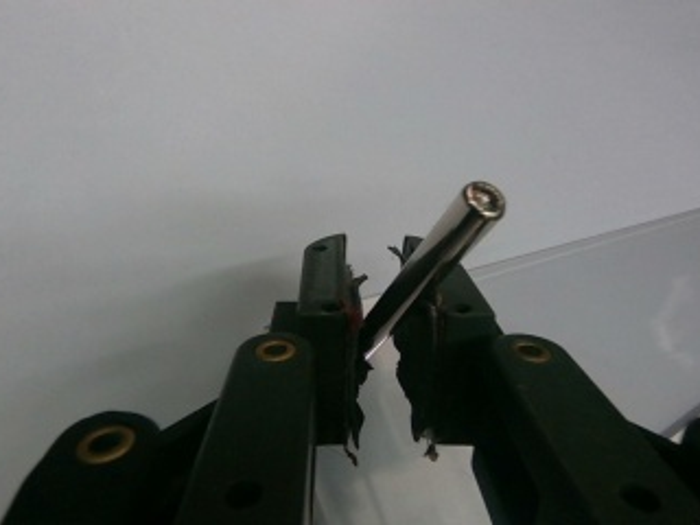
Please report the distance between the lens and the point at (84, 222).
About 0.116 metres from the camera.
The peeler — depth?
I don't see the peeler anywhere in the frame.
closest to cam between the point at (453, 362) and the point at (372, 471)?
The point at (453, 362) is nearer.
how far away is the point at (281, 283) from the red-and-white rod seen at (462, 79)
This image doesn't seem to have a red-and-white rod in it.
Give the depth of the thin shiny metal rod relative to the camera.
It's 0.076 metres away.
